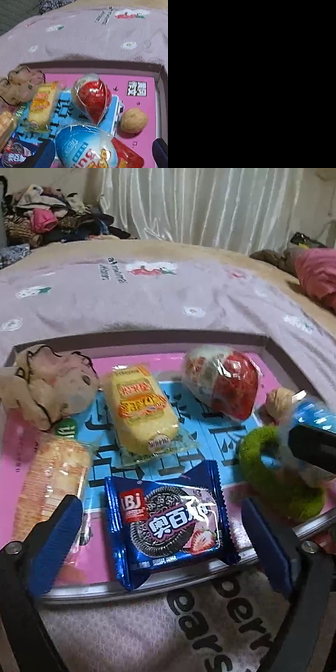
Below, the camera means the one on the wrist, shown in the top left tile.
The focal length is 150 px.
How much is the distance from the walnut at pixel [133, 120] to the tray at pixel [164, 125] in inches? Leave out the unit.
1.8
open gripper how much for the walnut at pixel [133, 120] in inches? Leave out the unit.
1.3
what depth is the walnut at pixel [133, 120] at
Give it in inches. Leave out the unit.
6.7
